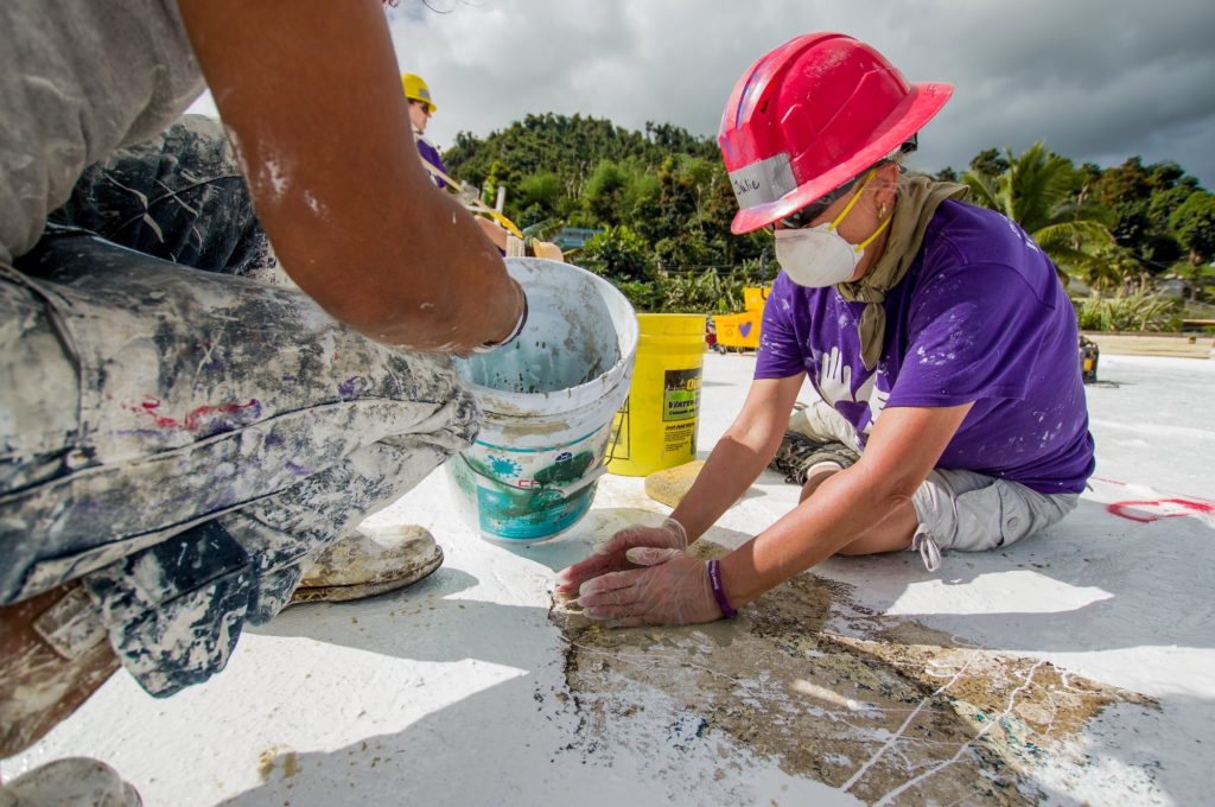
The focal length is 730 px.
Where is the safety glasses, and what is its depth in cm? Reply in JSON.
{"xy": [815, 208], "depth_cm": 92.1}
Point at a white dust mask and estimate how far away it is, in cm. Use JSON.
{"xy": [822, 251], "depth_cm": 93.8}
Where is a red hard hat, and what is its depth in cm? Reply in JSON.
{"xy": [814, 122], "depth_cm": 90.5}
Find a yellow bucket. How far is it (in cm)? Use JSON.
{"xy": [661, 396], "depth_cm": 142.4}
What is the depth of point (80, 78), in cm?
49.2
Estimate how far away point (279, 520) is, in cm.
61.0
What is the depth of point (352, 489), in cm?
66.1
